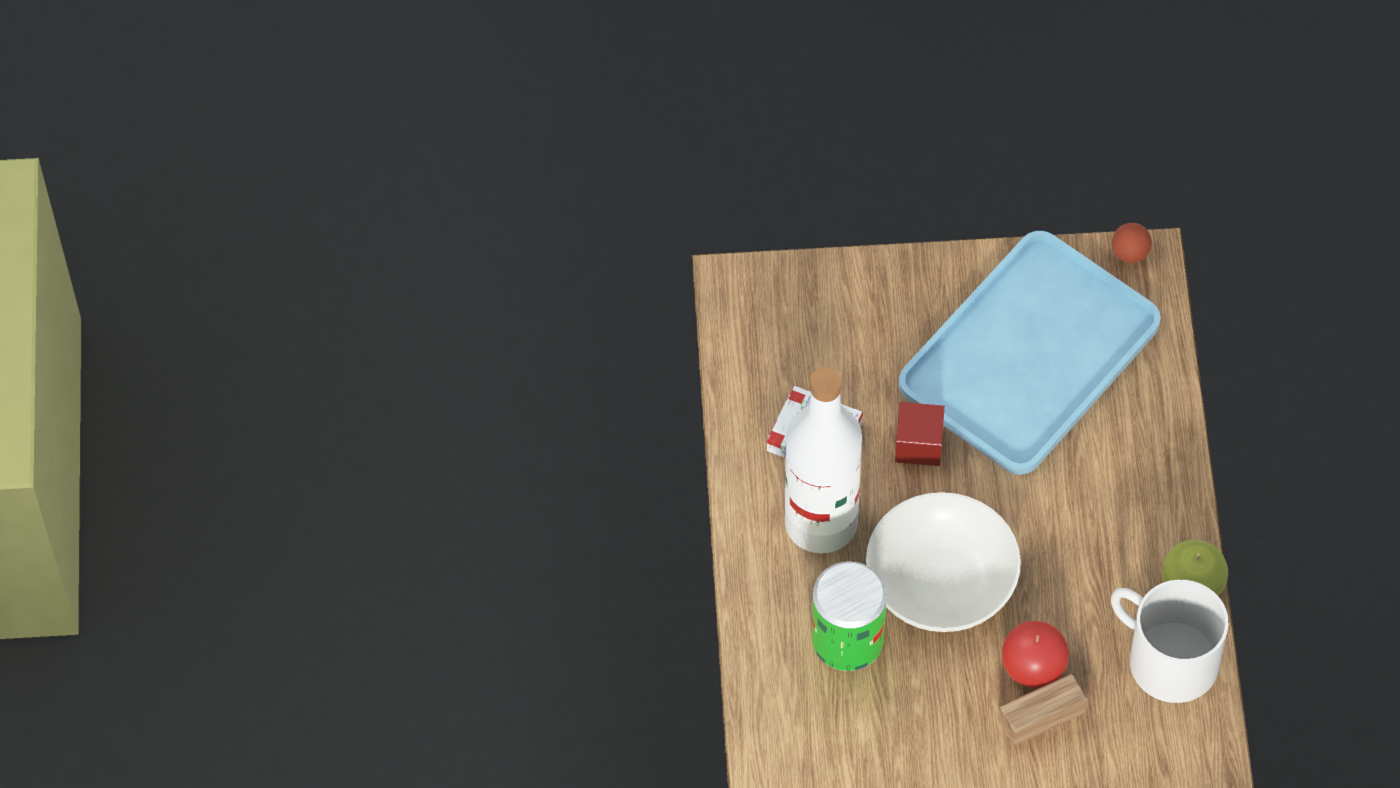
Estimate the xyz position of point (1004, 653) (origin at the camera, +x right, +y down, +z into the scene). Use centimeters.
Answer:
(30.8, 26.3, 447.7)

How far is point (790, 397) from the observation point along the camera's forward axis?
463.8 centimetres

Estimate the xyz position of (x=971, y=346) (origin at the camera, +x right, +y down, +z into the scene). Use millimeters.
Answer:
(288, -50, 4693)

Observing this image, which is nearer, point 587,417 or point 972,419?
point 972,419

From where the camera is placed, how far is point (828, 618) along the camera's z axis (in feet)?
14.516

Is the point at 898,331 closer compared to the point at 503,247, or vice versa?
the point at 898,331

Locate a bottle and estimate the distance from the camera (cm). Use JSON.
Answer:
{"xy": [823, 469], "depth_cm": 441.7}

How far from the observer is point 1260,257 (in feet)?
19.129

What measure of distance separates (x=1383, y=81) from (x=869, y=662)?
177.6cm

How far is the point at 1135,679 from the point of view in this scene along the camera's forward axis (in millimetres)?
4506

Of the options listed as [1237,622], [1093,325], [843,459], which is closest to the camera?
[843,459]

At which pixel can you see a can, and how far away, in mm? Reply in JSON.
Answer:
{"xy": [848, 616], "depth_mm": 4423}

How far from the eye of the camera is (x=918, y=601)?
14.921 feet

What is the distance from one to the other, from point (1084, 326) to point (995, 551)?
0.962ft

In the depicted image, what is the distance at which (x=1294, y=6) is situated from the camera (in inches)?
237.03

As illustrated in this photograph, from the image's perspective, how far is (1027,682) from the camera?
4.470 metres

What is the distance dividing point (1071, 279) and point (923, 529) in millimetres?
346

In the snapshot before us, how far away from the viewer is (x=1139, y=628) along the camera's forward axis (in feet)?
14.527

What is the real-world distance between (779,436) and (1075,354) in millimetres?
334
